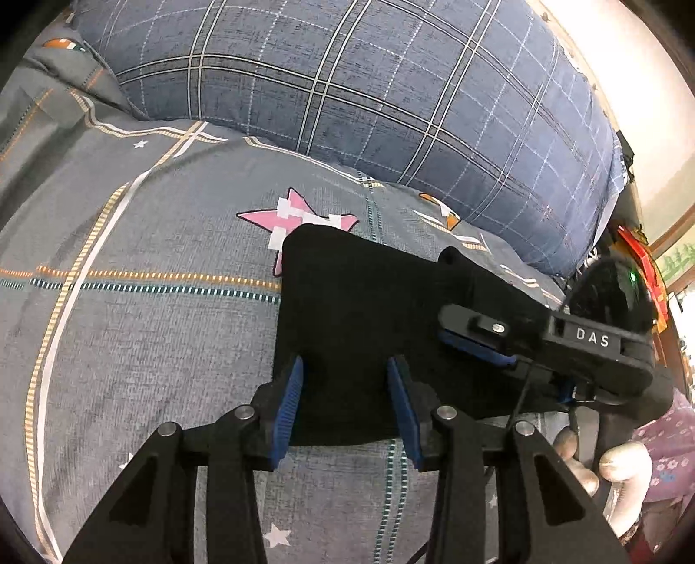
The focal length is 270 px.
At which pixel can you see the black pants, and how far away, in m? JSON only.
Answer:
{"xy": [361, 304], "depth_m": 0.144}

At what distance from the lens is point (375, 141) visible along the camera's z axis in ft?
1.010

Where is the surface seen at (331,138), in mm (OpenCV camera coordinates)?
(-19, -193, 299)

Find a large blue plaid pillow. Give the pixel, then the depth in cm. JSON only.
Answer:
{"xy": [369, 83], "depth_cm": 24.8}

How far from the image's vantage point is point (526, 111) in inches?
11.11

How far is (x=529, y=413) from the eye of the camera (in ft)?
0.703

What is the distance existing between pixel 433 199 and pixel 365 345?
0.310m

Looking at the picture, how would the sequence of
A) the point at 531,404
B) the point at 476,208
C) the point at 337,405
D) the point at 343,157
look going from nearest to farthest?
1. the point at 337,405
2. the point at 531,404
3. the point at 343,157
4. the point at 476,208

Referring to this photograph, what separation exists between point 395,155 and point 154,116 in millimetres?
334

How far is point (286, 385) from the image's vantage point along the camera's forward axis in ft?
0.293

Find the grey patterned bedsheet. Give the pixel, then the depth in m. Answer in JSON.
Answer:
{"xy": [143, 243], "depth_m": 0.137}

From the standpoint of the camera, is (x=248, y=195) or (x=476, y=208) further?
(x=476, y=208)

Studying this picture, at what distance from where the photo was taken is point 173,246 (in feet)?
0.485

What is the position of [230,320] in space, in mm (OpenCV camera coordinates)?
(-66, 17, 142)

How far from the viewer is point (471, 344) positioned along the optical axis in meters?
0.149

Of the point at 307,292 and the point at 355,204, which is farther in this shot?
the point at 355,204

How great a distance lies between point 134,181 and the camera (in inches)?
5.99

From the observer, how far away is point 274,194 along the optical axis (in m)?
0.218

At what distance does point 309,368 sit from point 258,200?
14.9 cm

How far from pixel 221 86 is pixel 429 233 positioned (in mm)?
308
